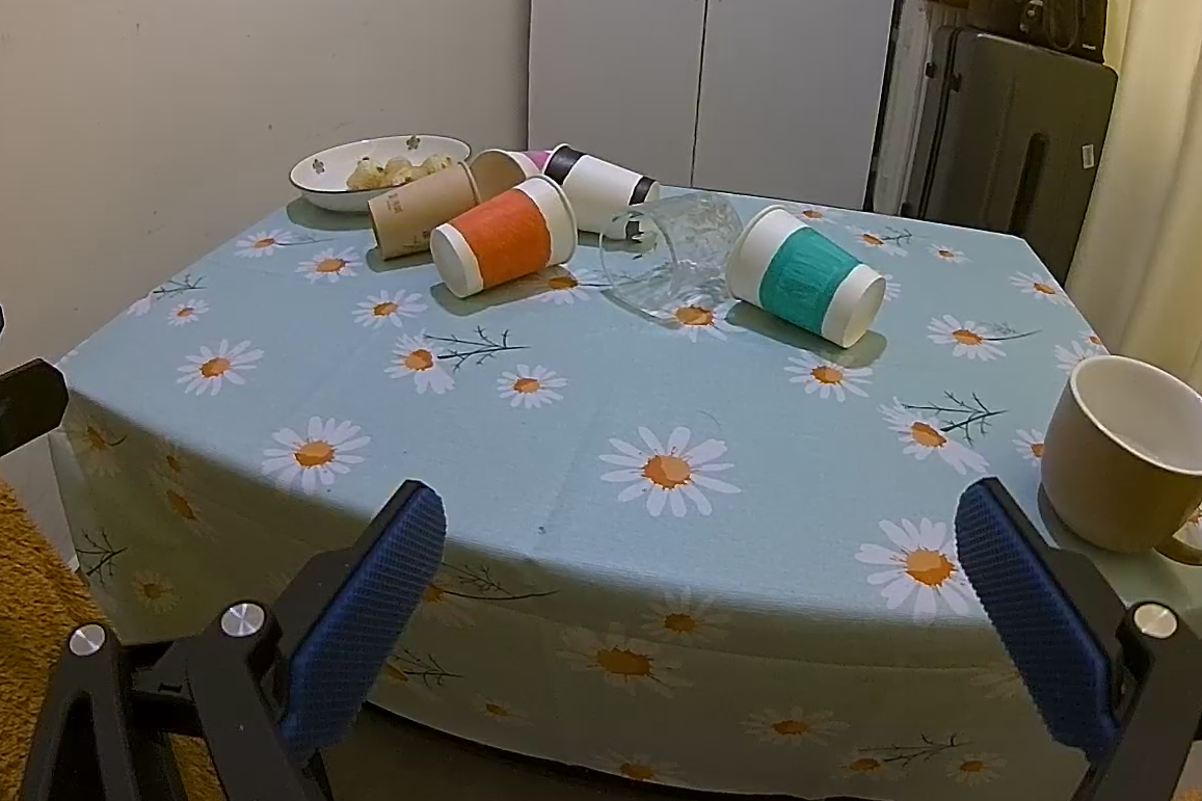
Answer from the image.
hey which is further back, the teal-sleeved cup @ (x=786, y=267) or the tan mug @ (x=1132, y=487)
the teal-sleeved cup
Could a parallel gripper set to 100 millimeters close around the teal-sleeved cup @ (x=786, y=267)? Return a boolean.
true
Figure out the length of the teal-sleeved cup @ (x=786, y=267).
about 103 millimeters
